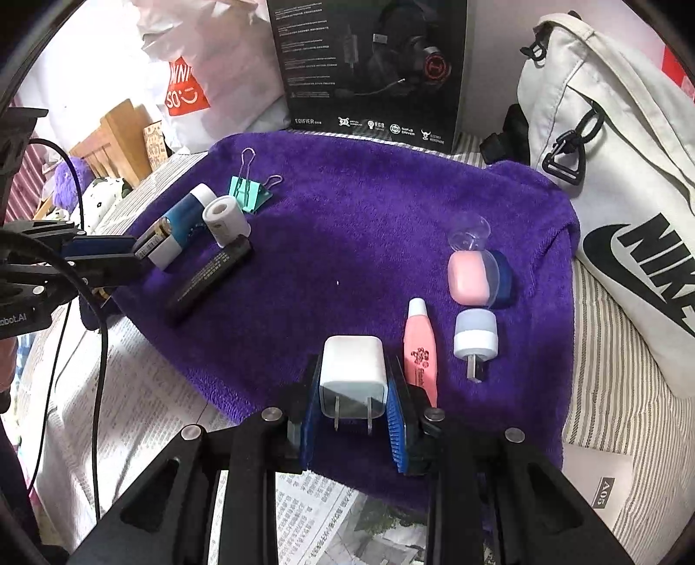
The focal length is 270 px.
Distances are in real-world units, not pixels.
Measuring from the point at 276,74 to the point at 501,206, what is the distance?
0.301m

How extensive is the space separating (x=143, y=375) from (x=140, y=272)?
78 millimetres

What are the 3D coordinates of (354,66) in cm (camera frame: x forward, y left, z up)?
(20.0, -0.1, 23.5)

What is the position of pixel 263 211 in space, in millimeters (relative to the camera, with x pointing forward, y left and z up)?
(206, 74, 70)

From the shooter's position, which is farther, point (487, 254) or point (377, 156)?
point (377, 156)

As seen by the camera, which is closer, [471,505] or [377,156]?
[471,505]

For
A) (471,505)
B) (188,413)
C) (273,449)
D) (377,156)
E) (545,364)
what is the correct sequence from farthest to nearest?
1. (377,156)
2. (188,413)
3. (545,364)
4. (273,449)
5. (471,505)

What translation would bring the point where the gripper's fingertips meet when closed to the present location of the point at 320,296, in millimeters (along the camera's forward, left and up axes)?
(30, 21, 36)

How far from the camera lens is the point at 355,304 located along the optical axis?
154 millimetres

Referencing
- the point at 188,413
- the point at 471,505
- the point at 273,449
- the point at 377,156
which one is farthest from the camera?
the point at 377,156

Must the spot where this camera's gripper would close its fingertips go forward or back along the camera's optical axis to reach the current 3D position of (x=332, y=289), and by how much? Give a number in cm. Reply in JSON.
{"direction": "forward", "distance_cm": 3.2}

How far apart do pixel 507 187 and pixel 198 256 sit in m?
0.243

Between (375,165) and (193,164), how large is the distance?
27.3cm

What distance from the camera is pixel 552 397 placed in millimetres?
90

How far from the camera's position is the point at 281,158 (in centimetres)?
22.8

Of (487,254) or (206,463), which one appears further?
(487,254)

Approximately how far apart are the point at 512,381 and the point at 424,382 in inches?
2.10

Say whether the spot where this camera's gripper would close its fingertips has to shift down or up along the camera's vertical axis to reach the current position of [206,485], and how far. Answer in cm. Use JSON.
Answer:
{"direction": "down", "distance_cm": 1.8}

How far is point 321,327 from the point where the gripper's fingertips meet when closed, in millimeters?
33

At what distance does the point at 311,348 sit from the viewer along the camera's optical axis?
14.2 centimetres

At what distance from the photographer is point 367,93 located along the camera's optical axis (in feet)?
0.735

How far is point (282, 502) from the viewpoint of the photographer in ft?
0.337

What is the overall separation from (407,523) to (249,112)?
16.35 inches

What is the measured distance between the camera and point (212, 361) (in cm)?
14.1

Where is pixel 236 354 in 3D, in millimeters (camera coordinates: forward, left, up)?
(143, 68, -34)

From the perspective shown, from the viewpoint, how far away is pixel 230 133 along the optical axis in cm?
27.8

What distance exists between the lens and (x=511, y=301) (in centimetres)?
14.5
